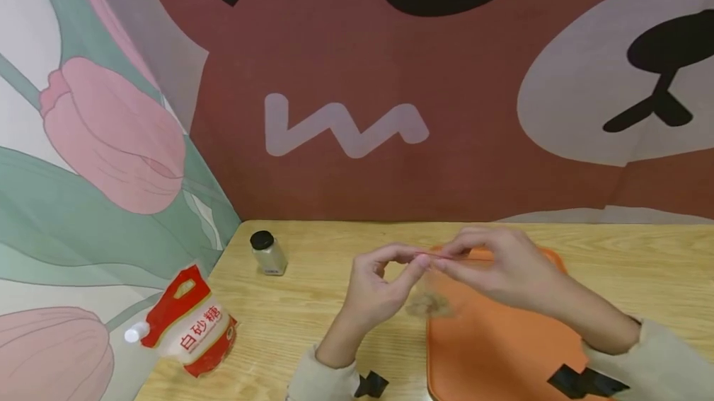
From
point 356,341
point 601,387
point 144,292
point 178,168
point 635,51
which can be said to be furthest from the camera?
point 178,168

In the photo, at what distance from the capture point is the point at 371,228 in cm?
74.5

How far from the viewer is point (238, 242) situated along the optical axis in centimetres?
75.5

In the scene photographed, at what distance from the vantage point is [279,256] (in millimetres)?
635

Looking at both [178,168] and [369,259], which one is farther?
[178,168]

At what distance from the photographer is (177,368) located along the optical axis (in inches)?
20.51

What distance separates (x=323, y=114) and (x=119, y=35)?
1.073 feet

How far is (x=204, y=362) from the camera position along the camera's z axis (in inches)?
18.98

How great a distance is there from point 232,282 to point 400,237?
0.359m

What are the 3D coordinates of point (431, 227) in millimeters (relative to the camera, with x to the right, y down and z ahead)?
(157, 65, 726)

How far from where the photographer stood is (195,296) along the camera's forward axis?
458mm

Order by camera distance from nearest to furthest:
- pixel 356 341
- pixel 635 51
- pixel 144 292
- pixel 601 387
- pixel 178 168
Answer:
1. pixel 601 387
2. pixel 356 341
3. pixel 635 51
4. pixel 144 292
5. pixel 178 168

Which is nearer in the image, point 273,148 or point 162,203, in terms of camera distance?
point 162,203

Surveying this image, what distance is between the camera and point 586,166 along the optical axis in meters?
0.592

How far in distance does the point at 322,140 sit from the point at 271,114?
0.101 meters

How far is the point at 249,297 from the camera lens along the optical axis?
0.609 m

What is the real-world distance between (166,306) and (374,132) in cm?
43.5

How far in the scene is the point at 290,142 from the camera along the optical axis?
609 millimetres

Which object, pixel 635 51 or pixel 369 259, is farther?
pixel 635 51

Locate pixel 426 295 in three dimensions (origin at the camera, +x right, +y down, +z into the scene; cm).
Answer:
(9.0, 13.8, 44.2)

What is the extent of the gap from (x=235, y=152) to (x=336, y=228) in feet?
0.933

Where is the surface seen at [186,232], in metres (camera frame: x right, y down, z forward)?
(-0.331, 0.068, 0.615)

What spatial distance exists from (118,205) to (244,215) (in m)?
0.347
